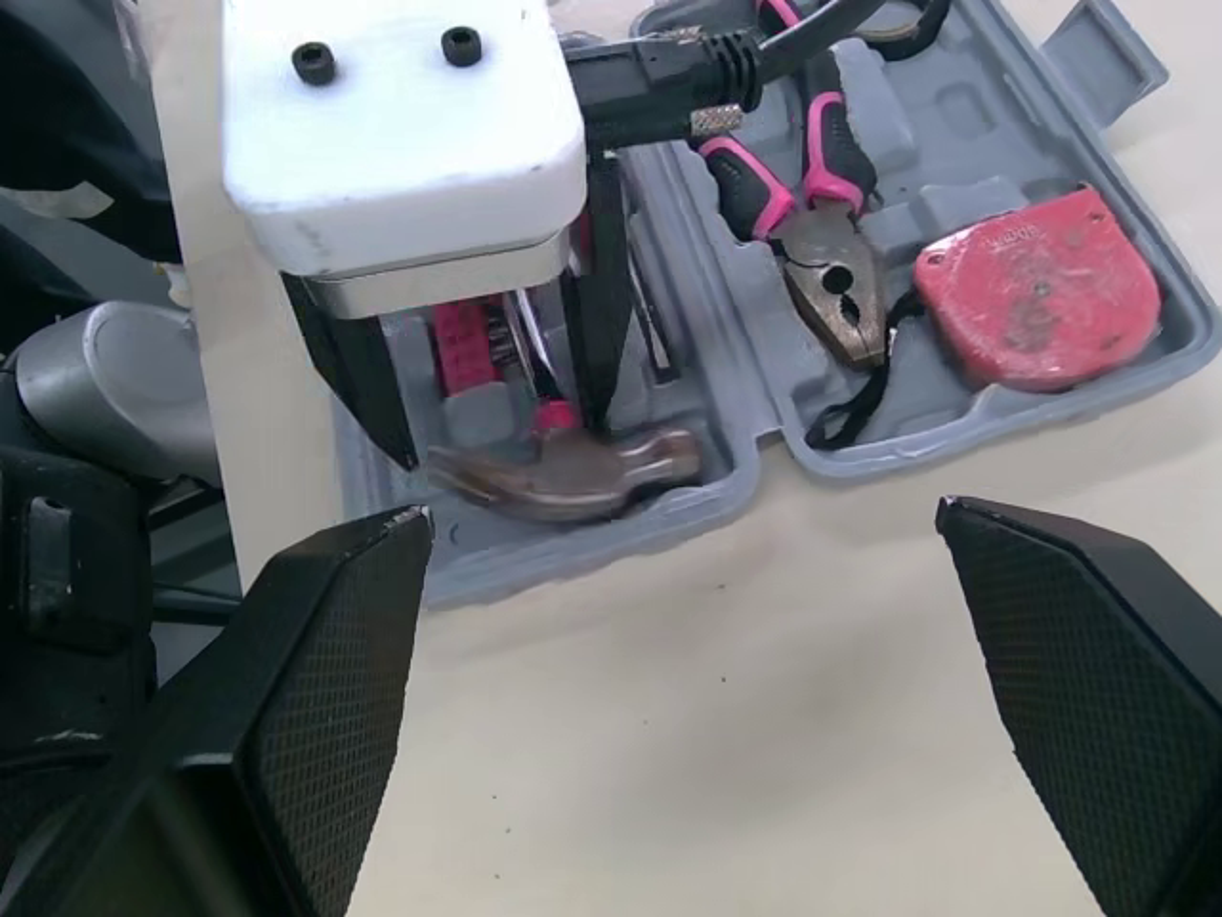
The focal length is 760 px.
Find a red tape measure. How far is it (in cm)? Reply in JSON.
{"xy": [1041, 289], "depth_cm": 21.2}
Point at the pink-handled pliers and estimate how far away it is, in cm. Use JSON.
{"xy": [821, 211], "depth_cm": 23.5}
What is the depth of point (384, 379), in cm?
19.6
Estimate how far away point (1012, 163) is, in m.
0.242
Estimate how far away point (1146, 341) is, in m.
0.202
